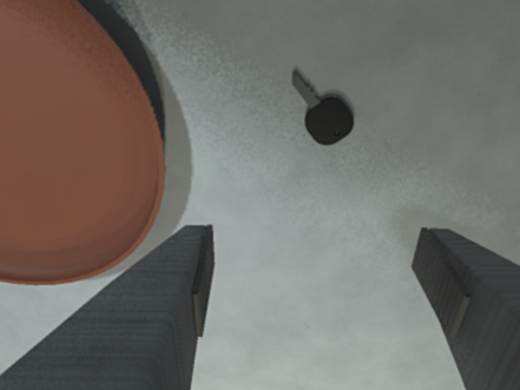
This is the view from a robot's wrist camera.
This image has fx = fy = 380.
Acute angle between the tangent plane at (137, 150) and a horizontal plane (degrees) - 17°
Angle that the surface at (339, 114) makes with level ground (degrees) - 0°
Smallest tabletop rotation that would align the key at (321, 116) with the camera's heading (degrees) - 43°
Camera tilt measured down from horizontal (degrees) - 59°
